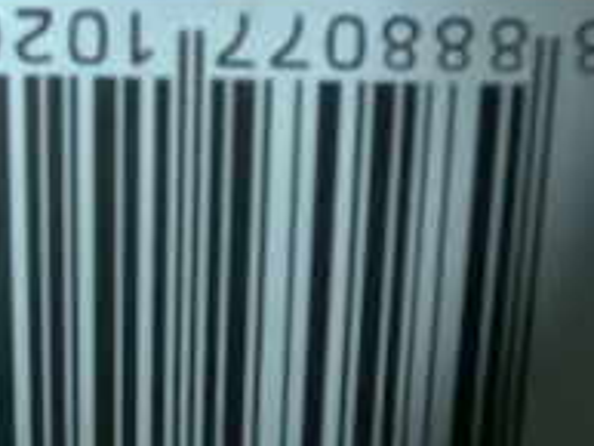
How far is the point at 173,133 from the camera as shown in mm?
55

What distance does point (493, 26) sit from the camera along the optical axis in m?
0.056

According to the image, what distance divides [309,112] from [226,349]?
0.015m

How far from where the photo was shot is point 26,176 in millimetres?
56

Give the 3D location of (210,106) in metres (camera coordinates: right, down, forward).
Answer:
(-0.005, -0.006, 0.055)

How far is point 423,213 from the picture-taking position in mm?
59

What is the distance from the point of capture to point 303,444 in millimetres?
63

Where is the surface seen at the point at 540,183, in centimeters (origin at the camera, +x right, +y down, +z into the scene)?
(1.4, -0.2, 5.9)

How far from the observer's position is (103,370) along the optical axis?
0.198 ft

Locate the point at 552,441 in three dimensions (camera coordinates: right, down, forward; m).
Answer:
(0.015, 0.013, 0.065)

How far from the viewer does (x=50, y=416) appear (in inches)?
2.40

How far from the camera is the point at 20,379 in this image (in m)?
0.060

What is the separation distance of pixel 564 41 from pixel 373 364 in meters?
0.022

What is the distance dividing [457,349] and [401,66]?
0.018 m

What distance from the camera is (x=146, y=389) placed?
2.40 inches
